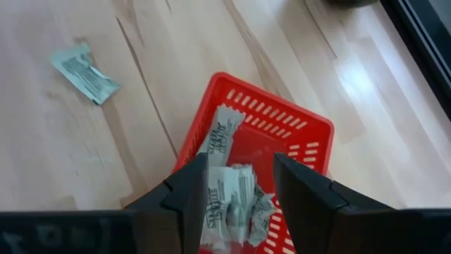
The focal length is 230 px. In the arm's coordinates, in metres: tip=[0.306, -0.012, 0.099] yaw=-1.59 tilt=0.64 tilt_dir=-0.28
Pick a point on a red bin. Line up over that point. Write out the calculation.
Red bin: pixel (296, 141)
Spot straight below the gripper: (217, 174)
Offset right in the picture ≈ 0.077 m
Offset up in the picture ≈ 0.033 m
Picture right, in the arm's axes = (cos(yaw), sin(yaw)) = (cos(-1.59), sin(-1.59)) = (-0.019, -1.000)
Picture up, in the arm's axes = (-sin(yaw), cos(yaw)) = (1.000, -0.019)
Move = offset right * picture right + offset up * picture up = 0.077 * (-0.019, -1.000) + 0.033 * (1.000, -0.019) = (0.032, -0.078) m
Target = tip + move = (0.306, -0.012) + (0.032, -0.078) = (0.338, -0.090) m
Distance to move = sqrt(0.032^2 + (-0.078)^2) = 0.084 m
Lined up before the move (within 0.02 m)? 0.084 >= 0.02, so no
